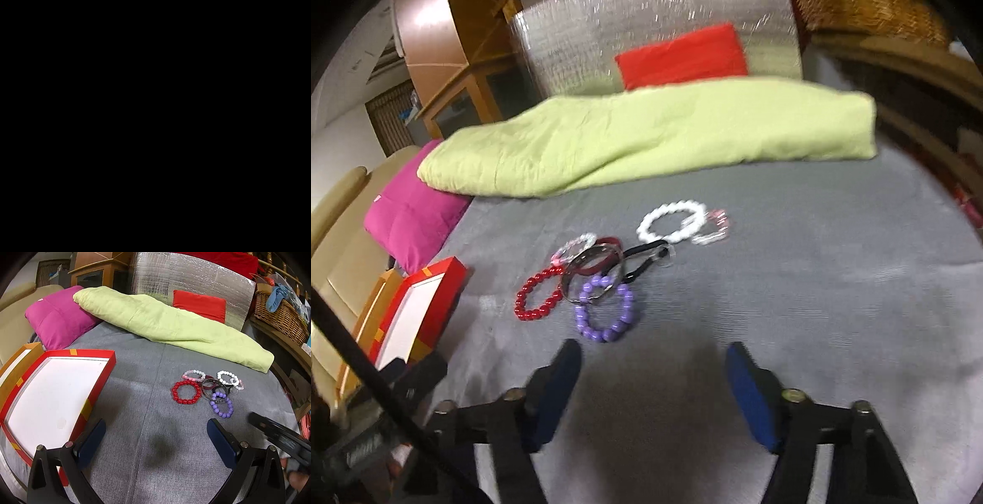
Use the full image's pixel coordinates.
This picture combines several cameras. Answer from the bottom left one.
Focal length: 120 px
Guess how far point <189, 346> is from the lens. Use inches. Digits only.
14.7

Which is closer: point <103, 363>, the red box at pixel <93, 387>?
red box at pixel <93, 387>

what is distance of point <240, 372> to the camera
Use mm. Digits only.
326

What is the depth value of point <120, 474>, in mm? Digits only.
115

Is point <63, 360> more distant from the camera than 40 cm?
No.

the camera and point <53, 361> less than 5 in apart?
No.

